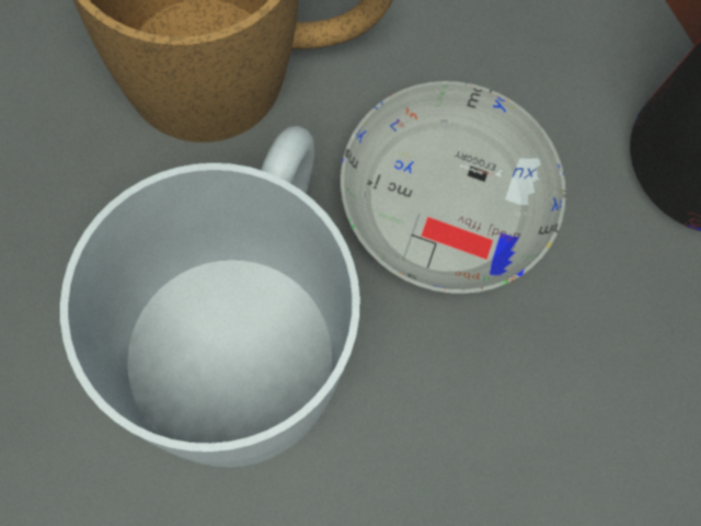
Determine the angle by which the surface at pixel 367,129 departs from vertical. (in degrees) 29
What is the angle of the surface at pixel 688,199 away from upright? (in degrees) 0
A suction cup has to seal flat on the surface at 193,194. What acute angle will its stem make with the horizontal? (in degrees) 0
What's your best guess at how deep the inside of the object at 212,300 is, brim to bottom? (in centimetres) 8.2
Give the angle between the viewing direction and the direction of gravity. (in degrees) 17
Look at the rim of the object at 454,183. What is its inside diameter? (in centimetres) 8.0
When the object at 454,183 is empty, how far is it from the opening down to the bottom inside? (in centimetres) 1.6
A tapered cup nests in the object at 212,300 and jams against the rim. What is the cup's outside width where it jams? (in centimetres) 7.4
